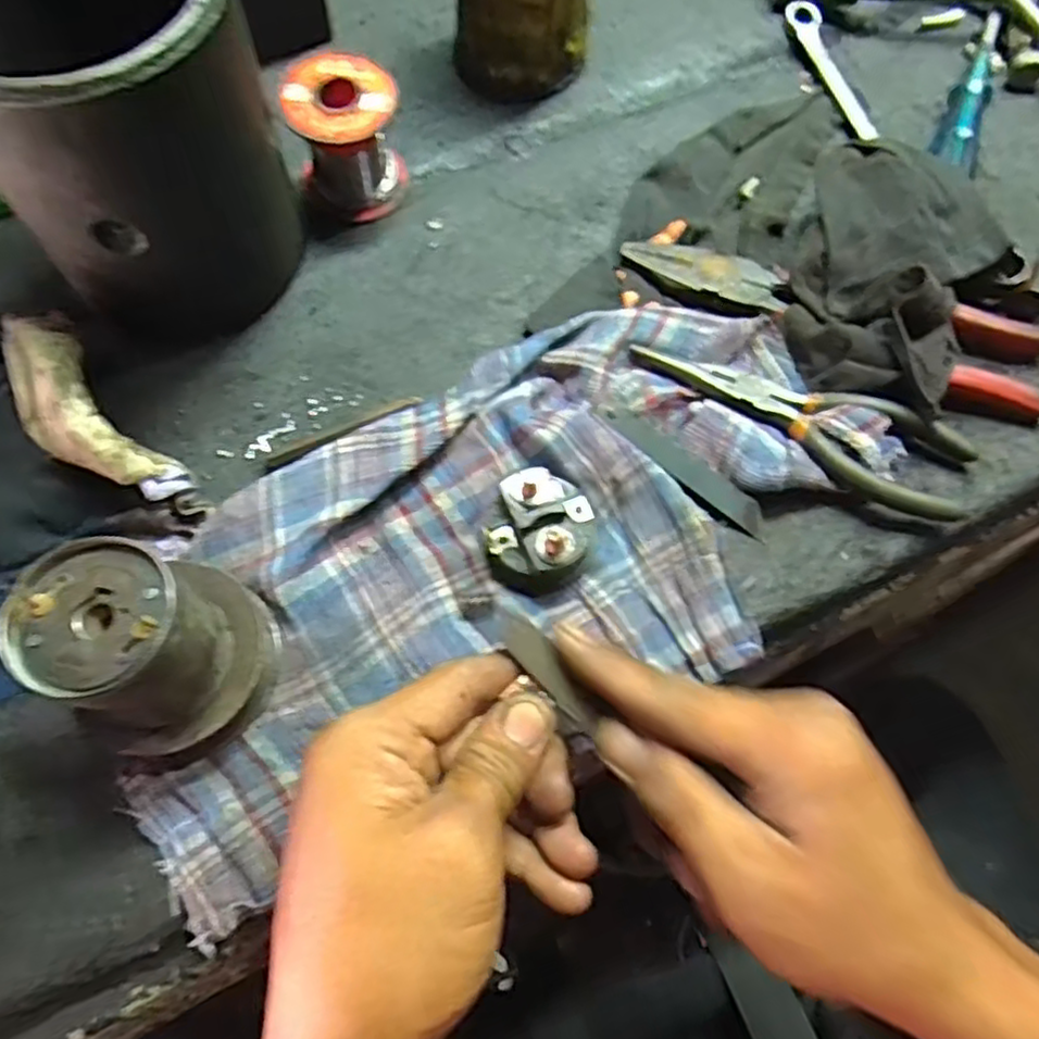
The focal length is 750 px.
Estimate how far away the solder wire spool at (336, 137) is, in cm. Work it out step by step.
Edge pixels: (322, 51), (375, 220)
Physical span across the line of sight ≈ 8.6 cm
Span in pixels = √((375 - 322)² + (220 - 51)²) = 177 px
Distance from the camera = focal length × physical span / span in pixels = 750 × 8.6 / 177 = 36.4 cm
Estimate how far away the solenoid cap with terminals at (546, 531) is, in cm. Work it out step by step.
Edge pixels: (538, 466), (538, 597)
Physical span across the line of sight ≈ 5.3 cm
Span in pixels = 597 - 466 = 131 px
Distance from the camera = focal length × physical span / span in pixels = 750 × 5.3 / 131 = 30.3 cm
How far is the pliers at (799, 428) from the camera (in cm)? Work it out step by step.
Edge pixels: (631, 345), (964, 517)
Physical span across the line of sight ≈ 16.5 cm
Span in pixels = √((964 - 631)² + (517 - 345)²) = 375 px
Distance from the camera = focal length × physical span / span in pixels = 750 × 16.5 / 375 = 33.0 cm
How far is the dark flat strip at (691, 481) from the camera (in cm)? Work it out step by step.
Edge pixels: (602, 408), (759, 532)
Physical span across the line of sight ≈ 8.7 cm
Span in pixels = √((759 - 602)² + (532 - 408)²) = 200 px
Distance from the camera = focal length × physical span / span in pixels = 750 × 8.7 / 200 = 32.6 cm
